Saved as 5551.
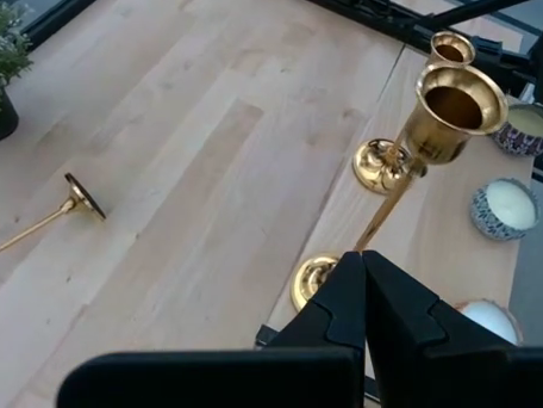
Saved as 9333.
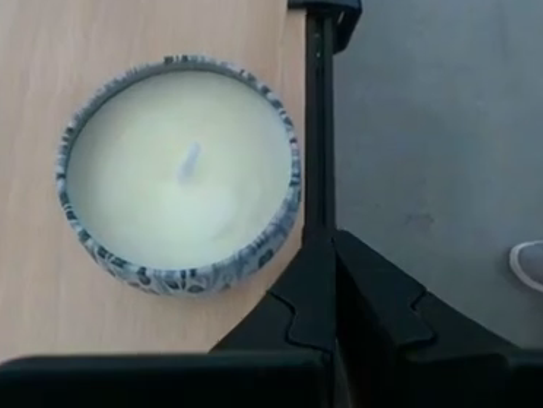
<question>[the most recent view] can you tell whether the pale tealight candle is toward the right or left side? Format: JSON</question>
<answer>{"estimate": "left"}</answer>
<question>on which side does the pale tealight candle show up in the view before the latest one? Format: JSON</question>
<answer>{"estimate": "right"}</answer>
